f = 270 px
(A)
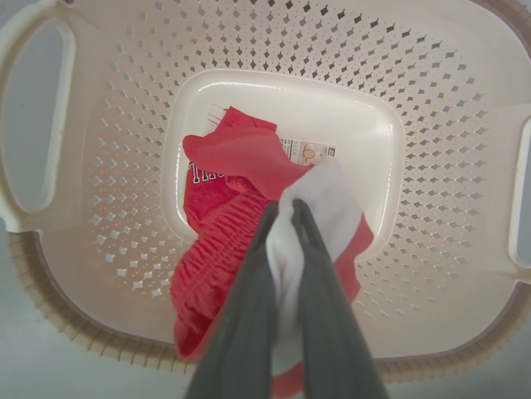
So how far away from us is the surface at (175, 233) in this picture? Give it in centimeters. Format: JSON {"answer_cm": 24.5}
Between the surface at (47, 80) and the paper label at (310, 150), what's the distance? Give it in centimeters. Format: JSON {"answer_cm": 29.8}
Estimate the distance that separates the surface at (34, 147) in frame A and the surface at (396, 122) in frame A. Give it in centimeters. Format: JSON {"answer_cm": 40.0}
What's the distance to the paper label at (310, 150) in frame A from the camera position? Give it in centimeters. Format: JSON {"answer_cm": 29.0}
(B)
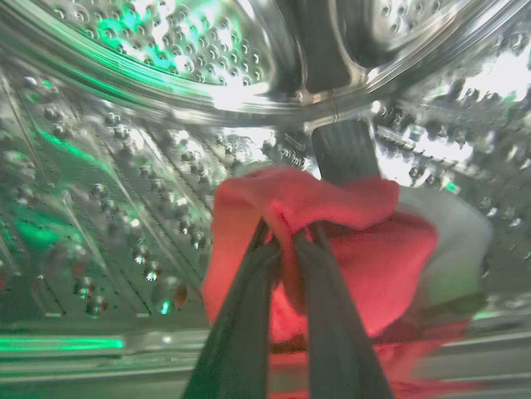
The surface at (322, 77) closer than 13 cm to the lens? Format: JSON {"answer": false}
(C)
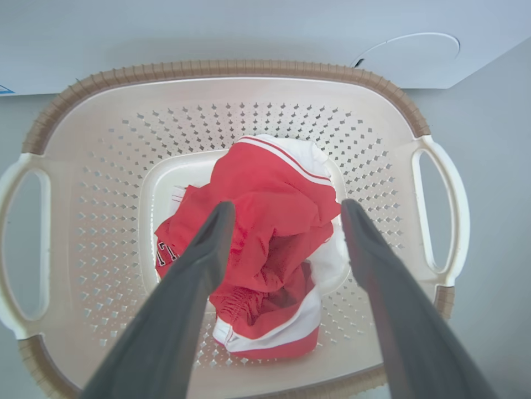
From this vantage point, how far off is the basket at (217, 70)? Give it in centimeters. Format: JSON {"answer_cm": 22.1}
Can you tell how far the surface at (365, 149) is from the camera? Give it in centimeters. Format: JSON {"answer_cm": 29.4}
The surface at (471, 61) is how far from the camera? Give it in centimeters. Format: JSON {"answer_cm": 26.7}
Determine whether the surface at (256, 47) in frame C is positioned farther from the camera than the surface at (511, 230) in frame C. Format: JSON {"answer": false}
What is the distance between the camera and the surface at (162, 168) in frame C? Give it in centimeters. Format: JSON {"answer_cm": 34.1}
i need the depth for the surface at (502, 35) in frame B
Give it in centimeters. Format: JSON {"answer_cm": 23.6}
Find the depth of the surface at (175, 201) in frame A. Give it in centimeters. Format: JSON {"answer_cm": 26.8}
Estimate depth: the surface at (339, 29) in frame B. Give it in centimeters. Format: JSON {"answer_cm": 28.3}
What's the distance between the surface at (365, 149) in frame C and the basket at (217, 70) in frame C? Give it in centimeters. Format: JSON {"answer_cm": 17.3}
